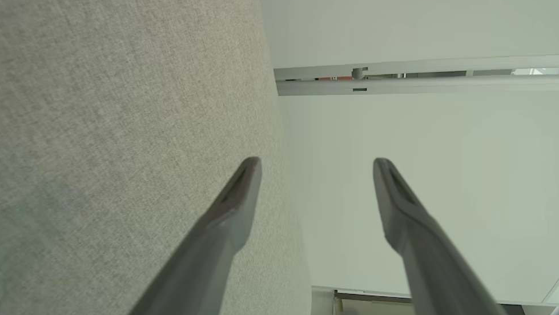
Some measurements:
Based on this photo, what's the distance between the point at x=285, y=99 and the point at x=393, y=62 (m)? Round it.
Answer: 0.29 m.
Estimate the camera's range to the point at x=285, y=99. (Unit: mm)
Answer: 758 mm.
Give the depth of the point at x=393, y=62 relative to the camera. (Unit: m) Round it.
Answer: 0.63 m.
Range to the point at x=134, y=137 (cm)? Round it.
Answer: 16 cm.
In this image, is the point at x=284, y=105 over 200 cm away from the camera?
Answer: No.
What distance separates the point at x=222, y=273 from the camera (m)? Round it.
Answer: 0.07 m.
